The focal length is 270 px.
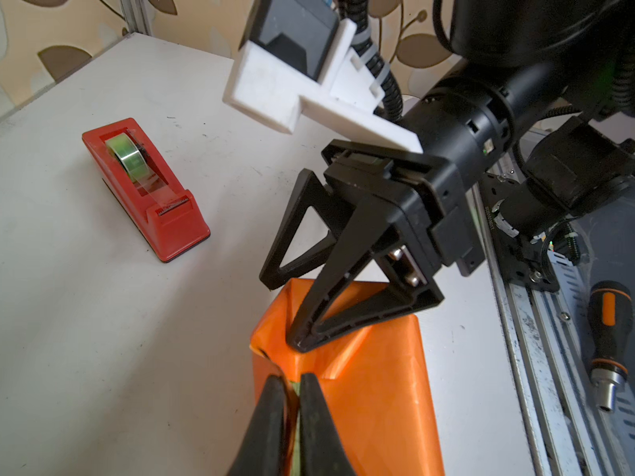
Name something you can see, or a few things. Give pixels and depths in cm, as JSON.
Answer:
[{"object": "red tape dispenser", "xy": [148, 193], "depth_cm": 25.5}]

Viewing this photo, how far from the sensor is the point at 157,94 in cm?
43.5

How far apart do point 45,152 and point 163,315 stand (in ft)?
0.940

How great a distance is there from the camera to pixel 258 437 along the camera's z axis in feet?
0.208

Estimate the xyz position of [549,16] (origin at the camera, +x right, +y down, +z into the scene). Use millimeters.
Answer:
(89, -80, 111)

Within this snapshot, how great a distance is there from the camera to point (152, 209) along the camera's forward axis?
0.235 meters

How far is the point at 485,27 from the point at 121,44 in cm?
65.9

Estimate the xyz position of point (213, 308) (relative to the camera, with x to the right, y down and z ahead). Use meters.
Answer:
(-0.109, 0.068, 0.267)

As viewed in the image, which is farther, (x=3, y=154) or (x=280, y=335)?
(x=3, y=154)

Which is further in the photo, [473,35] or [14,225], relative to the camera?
[14,225]

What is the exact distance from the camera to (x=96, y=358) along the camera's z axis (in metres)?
0.219

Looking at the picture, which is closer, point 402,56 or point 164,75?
point 164,75

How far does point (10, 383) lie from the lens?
19.5cm

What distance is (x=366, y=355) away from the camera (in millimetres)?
142

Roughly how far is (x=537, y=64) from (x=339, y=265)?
137 millimetres

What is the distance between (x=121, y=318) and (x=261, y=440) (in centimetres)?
25.3

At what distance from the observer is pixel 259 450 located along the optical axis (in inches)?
2.37

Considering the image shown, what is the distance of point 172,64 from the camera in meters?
0.494
